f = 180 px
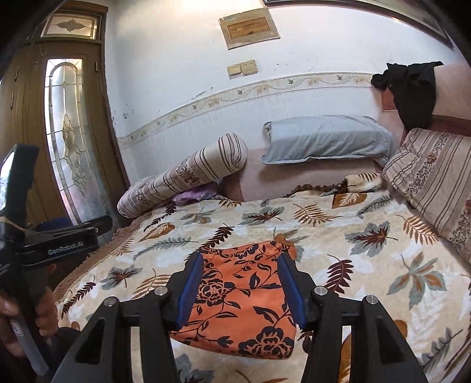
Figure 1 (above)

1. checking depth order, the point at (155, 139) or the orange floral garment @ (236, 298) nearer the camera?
The orange floral garment @ (236, 298)
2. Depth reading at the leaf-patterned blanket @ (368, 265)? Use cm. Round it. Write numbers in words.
Thirty-one centimetres
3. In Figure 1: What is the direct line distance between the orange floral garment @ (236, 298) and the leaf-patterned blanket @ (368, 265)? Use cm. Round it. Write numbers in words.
Twenty-nine centimetres
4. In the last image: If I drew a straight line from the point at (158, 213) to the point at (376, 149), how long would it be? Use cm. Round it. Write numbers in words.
One hundred six centimetres
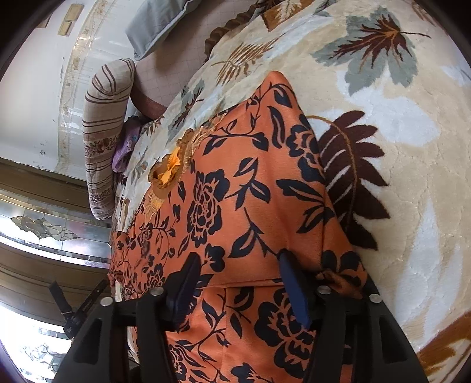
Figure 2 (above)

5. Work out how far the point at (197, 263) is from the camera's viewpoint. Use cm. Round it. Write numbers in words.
Eleven centimetres
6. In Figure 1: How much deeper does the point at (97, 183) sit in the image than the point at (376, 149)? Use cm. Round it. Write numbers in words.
Forty-one centimetres
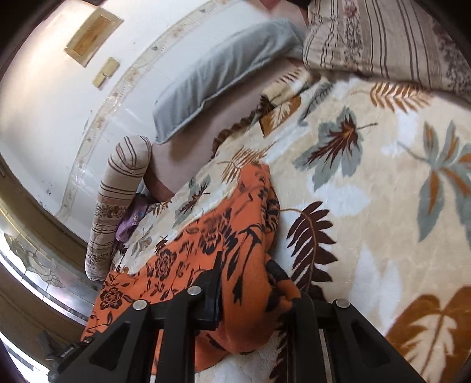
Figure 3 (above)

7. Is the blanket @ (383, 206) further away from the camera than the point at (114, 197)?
No
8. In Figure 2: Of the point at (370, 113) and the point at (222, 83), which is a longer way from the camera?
The point at (222, 83)
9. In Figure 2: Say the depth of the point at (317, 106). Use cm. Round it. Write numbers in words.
Thirteen centimetres
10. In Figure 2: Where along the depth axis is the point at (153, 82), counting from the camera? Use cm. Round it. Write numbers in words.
Forty centimetres
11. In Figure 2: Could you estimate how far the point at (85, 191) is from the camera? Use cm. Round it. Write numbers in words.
Ninety-five centimetres
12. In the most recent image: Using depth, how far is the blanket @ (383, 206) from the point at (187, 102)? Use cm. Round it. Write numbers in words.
Fifty-two centimetres
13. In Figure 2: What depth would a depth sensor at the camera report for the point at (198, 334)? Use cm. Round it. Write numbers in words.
Fifteen centimetres
